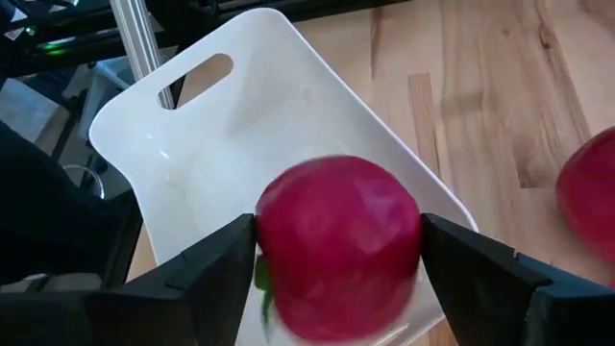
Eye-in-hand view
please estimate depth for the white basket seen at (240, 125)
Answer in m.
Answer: Maybe 0.241 m.
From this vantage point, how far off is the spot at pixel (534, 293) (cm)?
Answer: Estimated at 5.8 cm.
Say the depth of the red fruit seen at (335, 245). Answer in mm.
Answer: I'd say 87 mm.
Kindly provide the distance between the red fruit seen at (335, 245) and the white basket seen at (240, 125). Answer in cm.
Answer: roughly 17.6 cm
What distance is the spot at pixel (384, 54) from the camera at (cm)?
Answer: I'd estimate 25.6 cm.
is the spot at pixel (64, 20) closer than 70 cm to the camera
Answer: Yes.
